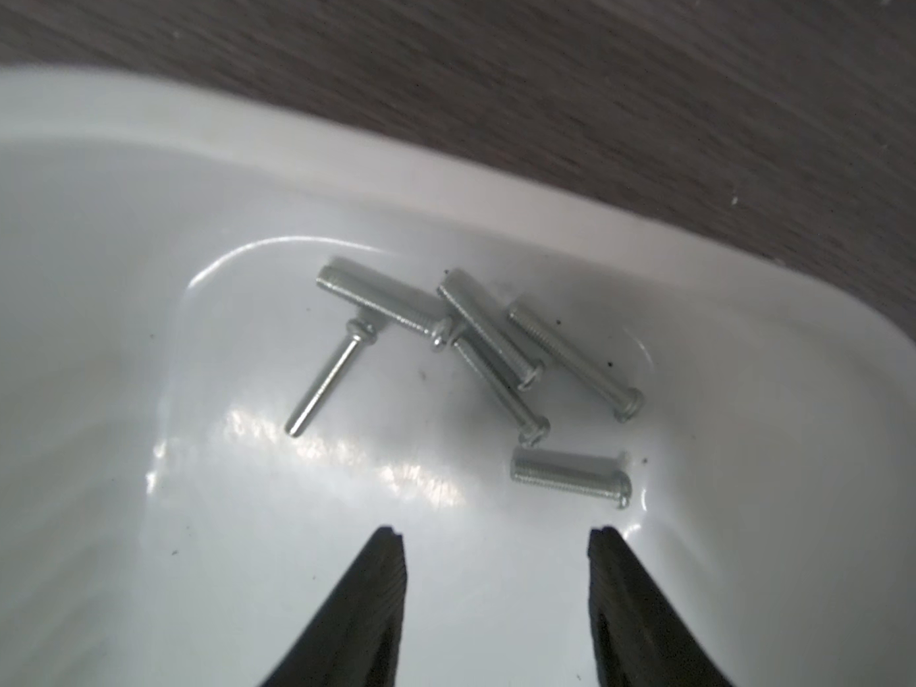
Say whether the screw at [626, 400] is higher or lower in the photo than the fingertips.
Higher

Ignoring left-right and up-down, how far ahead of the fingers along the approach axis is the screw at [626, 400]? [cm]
3.6 cm

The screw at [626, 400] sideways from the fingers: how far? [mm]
Right 32 mm

